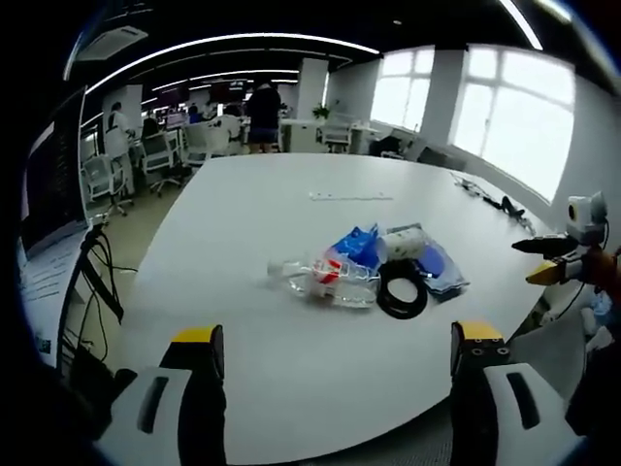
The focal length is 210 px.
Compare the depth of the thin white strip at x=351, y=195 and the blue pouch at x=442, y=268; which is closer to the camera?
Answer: the blue pouch
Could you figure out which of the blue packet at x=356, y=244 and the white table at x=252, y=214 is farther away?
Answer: the white table
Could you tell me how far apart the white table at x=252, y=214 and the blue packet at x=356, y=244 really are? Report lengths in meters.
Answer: about 0.277 m
